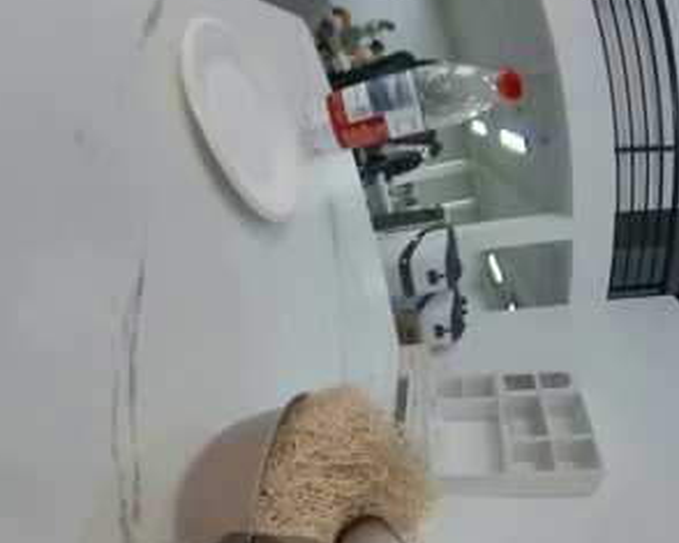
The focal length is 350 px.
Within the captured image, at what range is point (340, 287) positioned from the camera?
0.414 m

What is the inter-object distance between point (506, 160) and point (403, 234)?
353.1 centimetres

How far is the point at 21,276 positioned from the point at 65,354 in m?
0.029

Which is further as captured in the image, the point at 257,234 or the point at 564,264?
the point at 564,264

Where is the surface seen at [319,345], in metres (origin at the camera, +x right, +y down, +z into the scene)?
(-0.017, 0.067, 0.317)

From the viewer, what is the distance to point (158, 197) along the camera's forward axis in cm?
14.7

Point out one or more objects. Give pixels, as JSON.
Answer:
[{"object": "bowl", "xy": [222, 472]}]

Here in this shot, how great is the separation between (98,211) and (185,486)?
0.402 ft

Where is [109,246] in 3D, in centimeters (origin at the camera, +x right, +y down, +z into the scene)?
(-8.4, -1.4, 11.5)

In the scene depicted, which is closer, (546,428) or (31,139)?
(31,139)

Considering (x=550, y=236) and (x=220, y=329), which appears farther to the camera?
(x=550, y=236)

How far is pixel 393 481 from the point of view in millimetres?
115

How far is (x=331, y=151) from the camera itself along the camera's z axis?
1.261ft

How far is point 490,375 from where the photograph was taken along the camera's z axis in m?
2.671

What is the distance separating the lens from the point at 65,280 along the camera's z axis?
9.3cm

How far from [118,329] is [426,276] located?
293.0cm

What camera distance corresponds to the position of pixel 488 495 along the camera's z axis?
202.7 cm

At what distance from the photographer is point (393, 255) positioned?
9.443ft
